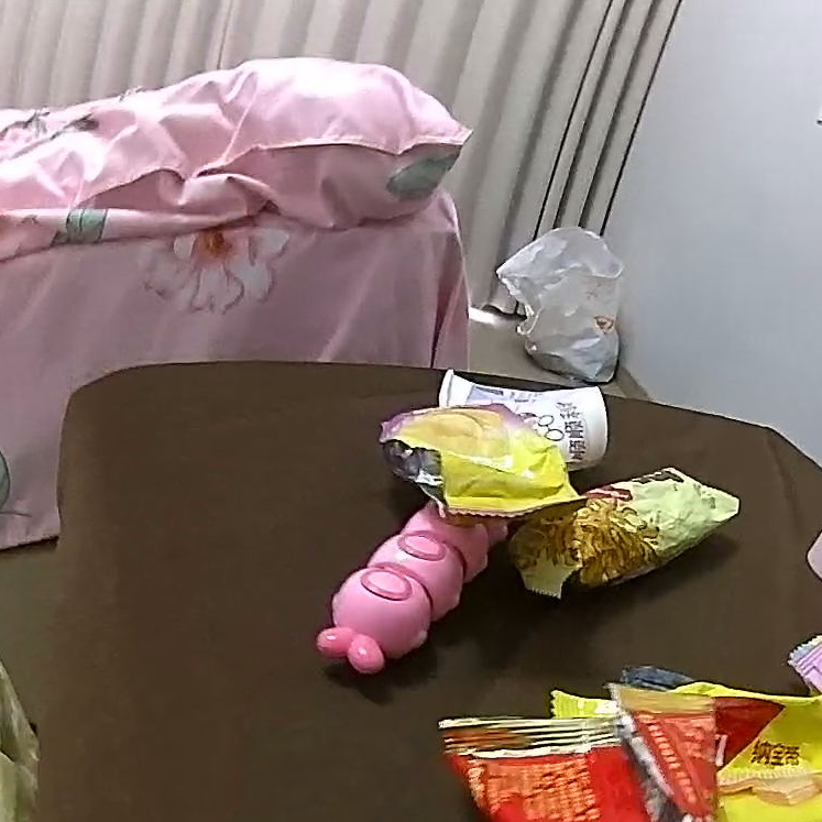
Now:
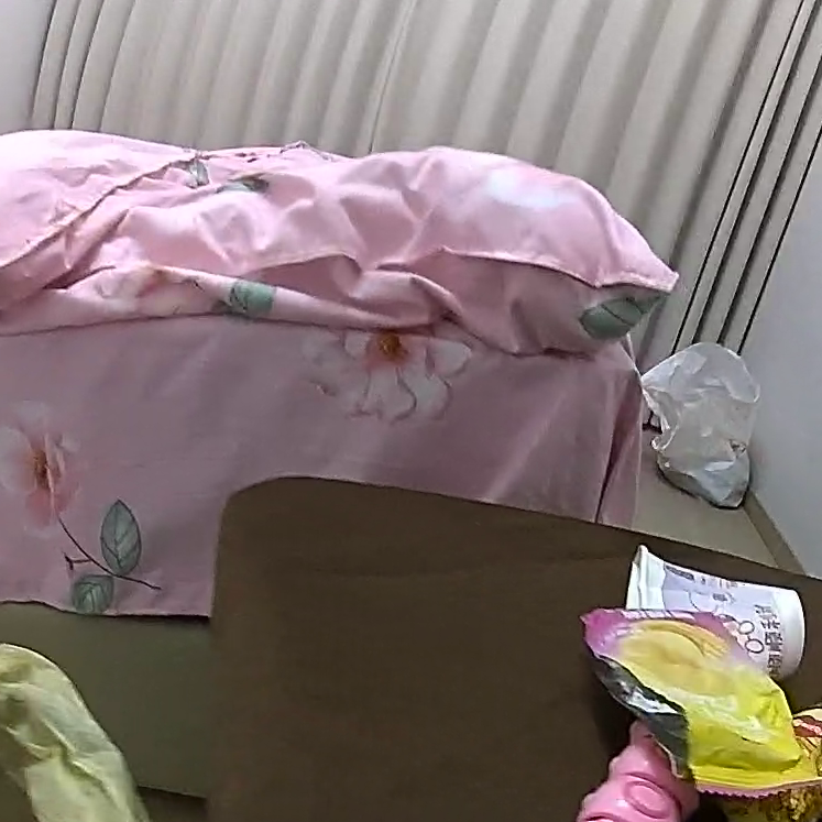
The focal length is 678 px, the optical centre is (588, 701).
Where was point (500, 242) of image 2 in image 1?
[307, 131]
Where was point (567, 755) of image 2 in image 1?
[363, 539]
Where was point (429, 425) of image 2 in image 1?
[257, 308]
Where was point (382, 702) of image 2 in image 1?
[193, 517]
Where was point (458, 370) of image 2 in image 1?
[279, 252]
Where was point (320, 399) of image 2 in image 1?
[156, 303]
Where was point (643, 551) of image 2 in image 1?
[450, 376]
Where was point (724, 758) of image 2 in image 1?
[478, 488]
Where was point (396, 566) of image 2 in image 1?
[216, 417]
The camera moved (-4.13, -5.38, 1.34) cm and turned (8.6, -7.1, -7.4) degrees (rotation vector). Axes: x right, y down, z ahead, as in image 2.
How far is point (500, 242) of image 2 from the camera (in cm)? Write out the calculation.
Same point in image 1: (307, 131)
Lens distortion: too large to triangulate
Depth by eye ≈ 35.5 cm
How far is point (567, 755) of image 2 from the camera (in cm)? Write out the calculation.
Same point in image 1: (363, 539)
Lens distortion: too large to triangulate
Depth by eye ≈ 25.1 cm
